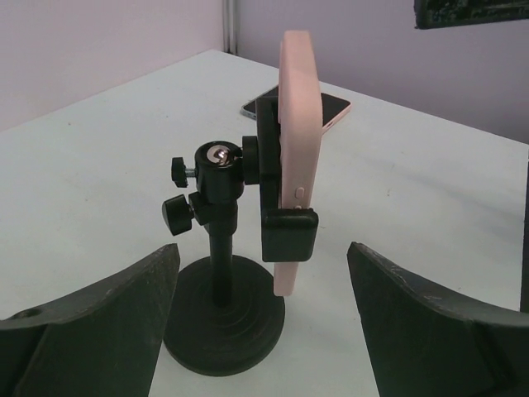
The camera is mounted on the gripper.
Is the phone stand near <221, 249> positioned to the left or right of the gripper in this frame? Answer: left
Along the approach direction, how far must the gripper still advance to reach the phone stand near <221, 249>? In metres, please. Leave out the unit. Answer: 0.036
